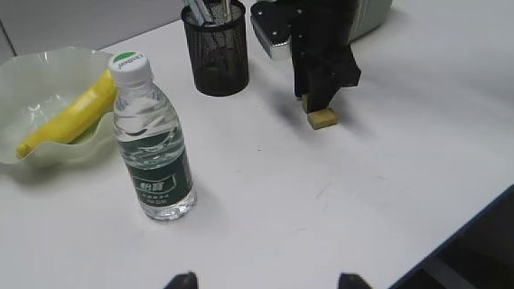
1. How much is the width of the bottle at (148, 127)?
roughly 5.5 cm
2. The bottle at (148, 127) is how far from the camera?
roughly 37.0 cm
